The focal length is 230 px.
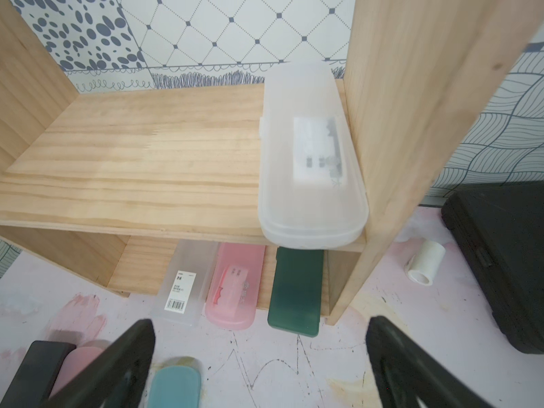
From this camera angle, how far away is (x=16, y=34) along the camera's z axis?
238 millimetres

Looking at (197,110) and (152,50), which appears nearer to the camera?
(197,110)

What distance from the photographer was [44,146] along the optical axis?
0.251 meters

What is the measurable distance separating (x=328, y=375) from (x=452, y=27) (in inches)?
15.85

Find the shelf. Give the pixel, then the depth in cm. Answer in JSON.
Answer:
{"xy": [147, 158], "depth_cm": 22.4}

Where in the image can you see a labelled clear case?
(185, 283)

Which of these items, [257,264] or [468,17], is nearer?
[468,17]

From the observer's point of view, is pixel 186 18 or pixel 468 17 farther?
pixel 186 18

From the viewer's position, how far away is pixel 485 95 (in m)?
0.075

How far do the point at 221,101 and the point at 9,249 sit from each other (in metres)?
0.684

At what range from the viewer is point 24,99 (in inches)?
9.78

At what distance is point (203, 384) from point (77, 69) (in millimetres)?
576

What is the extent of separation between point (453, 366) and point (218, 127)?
447 mm

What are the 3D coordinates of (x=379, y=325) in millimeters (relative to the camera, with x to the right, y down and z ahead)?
(39, 42, 88)

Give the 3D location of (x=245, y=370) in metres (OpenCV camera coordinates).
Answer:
(-0.043, 0.243, 0.361)

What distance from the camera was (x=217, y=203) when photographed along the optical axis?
0.612 ft

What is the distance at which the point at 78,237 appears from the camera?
0.326 meters

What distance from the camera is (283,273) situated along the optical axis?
0.347 meters

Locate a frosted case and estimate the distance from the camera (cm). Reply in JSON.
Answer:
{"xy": [309, 170], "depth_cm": 17.3}

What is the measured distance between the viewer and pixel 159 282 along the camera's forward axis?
1.244 feet
